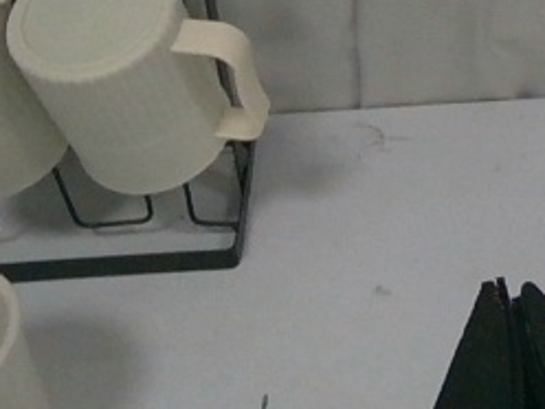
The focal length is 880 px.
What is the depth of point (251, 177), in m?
0.553
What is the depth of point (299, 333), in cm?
44.4
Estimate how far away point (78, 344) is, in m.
0.438
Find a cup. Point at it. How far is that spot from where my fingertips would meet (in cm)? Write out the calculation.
Where the fingertips would meet: at (471, 300), depth ≈ 10.0 cm
Cup: at (110, 53), depth ≈ 37.4 cm
Forward = object depth - fingertip depth = 37.4 - 10.0 = 27.4 cm
Right of the fingertips ≈ -13.3 cm
Down from the fingertips ≈ -4.4 cm
Distance = sqrt(forward^2 + right^2 + down^2) = sqrt(27.4^2 + (-13.3)^2 + (-4.4)^2) = 30.8 cm
